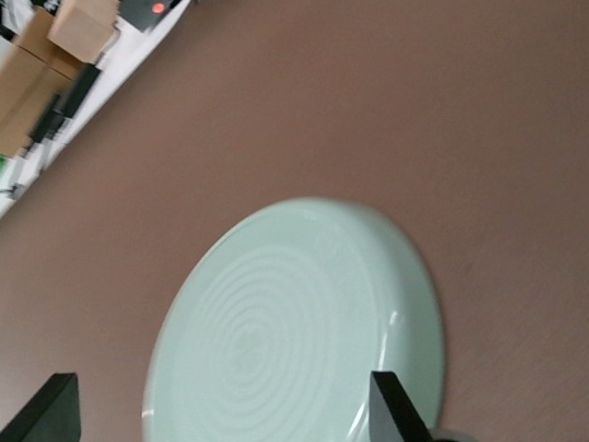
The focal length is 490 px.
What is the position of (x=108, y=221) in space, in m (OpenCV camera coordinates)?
(-0.195, 0.000, 0.499)

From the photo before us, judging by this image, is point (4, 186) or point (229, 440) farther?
point (4, 186)

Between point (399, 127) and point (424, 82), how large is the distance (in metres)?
0.029

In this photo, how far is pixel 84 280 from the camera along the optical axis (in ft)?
1.556

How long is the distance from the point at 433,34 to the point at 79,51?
881 millimetres

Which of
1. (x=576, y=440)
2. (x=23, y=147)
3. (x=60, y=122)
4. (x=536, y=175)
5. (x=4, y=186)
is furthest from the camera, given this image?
(x=23, y=147)

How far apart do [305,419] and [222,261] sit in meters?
0.111

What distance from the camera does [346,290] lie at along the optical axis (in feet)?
0.712

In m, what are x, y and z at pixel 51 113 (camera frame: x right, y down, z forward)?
(-0.482, -0.213, 0.926)

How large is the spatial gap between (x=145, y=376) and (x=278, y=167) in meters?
0.168

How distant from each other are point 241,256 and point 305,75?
0.157m

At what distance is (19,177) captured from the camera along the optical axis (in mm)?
915

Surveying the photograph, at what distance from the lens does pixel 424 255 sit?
0.224 metres

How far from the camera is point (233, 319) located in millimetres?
257

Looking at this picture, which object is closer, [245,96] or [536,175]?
[536,175]

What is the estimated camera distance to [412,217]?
0.237 m

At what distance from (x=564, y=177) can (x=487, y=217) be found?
0.032 metres

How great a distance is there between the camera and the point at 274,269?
25.2 centimetres

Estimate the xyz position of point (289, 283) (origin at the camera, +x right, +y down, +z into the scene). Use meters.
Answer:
(-0.003, 0.030, 0.241)

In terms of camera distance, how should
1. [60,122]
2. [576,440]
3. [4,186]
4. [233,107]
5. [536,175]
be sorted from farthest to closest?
[4,186], [60,122], [233,107], [536,175], [576,440]

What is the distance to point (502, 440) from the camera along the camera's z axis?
0.565ft

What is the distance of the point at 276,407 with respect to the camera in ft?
0.701
